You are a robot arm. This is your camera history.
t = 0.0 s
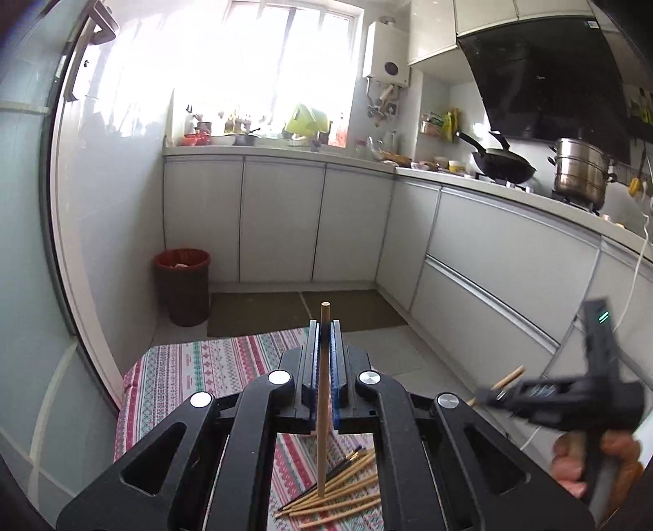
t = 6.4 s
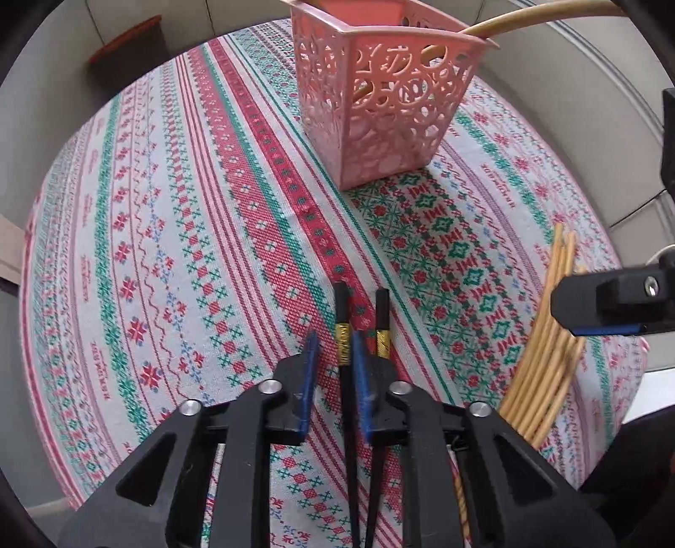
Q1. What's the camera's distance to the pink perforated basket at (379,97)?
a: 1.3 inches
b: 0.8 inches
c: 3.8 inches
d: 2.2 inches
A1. c: 3.8 inches

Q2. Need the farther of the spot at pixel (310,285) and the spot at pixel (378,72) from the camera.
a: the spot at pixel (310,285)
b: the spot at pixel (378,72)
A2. a: the spot at pixel (310,285)

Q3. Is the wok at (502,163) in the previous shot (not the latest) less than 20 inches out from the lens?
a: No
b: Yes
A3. a: No

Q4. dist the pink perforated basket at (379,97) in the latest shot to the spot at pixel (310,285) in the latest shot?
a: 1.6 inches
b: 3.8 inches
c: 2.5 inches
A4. b: 3.8 inches

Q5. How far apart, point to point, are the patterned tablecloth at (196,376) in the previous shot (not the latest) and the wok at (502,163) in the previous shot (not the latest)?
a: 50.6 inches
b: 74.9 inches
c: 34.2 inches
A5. a: 50.6 inches

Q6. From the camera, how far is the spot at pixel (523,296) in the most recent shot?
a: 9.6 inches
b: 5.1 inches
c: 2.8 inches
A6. b: 5.1 inches

